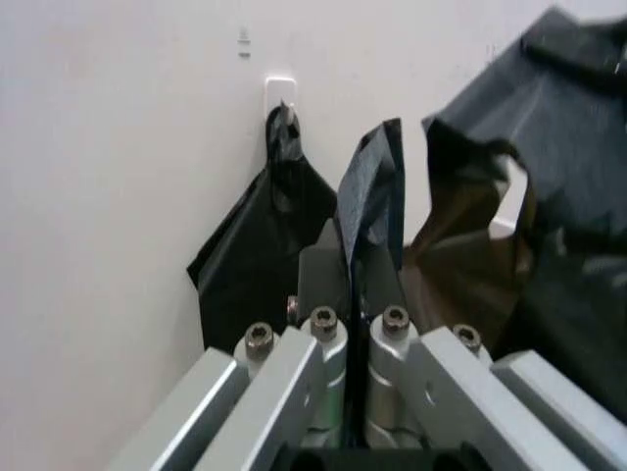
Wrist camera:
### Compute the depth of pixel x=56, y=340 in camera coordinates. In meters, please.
0.381 meters.

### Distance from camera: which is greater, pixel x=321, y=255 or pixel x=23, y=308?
Pixel x=23, y=308.

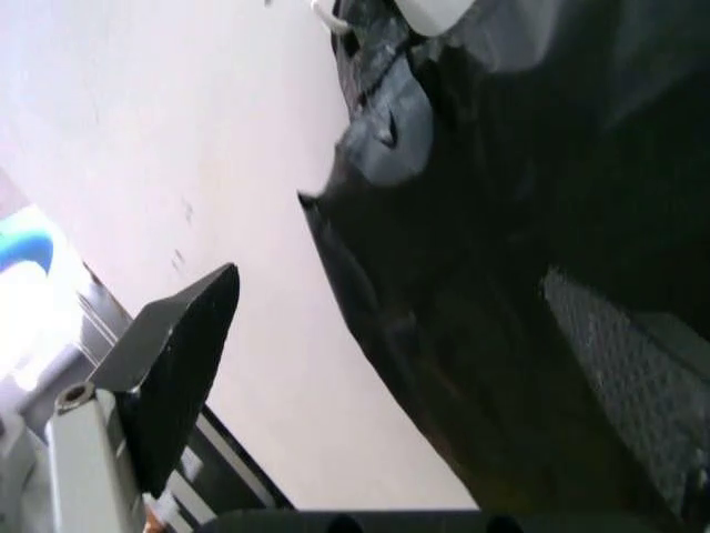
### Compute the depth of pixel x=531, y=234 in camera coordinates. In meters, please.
0.240 meters.

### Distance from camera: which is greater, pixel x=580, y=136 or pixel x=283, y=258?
Pixel x=283, y=258.

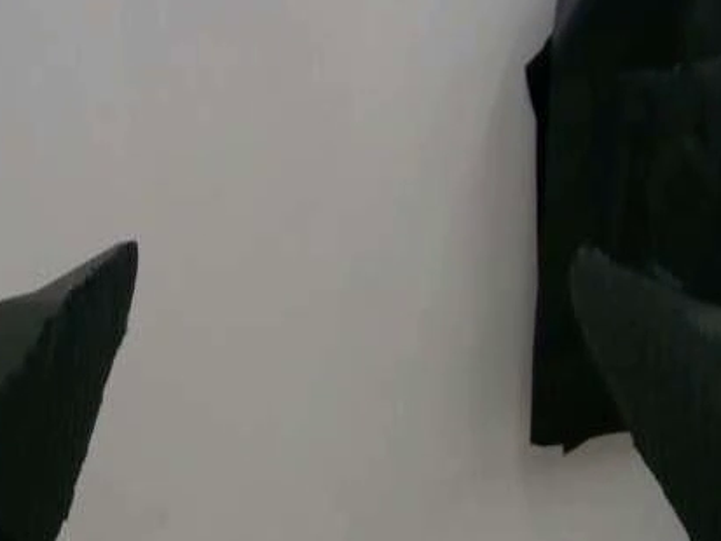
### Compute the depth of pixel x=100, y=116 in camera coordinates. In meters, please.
0.438 meters.

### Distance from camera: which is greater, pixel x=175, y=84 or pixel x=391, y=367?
Pixel x=391, y=367.

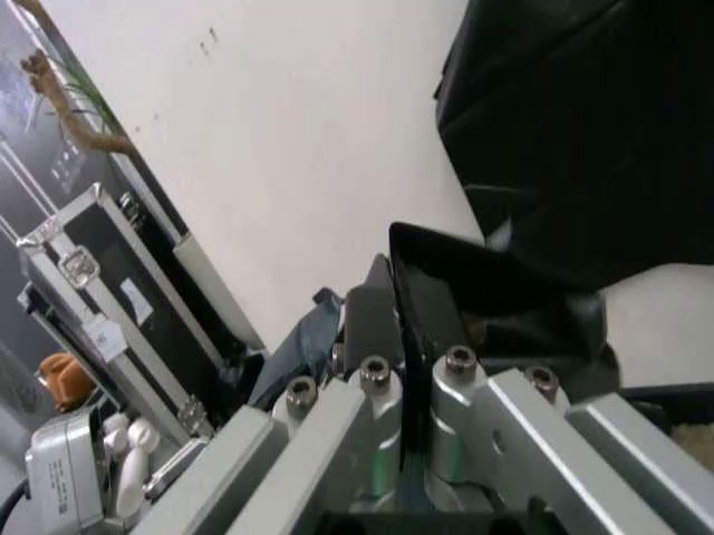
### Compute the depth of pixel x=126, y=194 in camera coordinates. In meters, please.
1.365 meters.

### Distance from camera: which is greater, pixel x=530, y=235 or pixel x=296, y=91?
Pixel x=296, y=91.

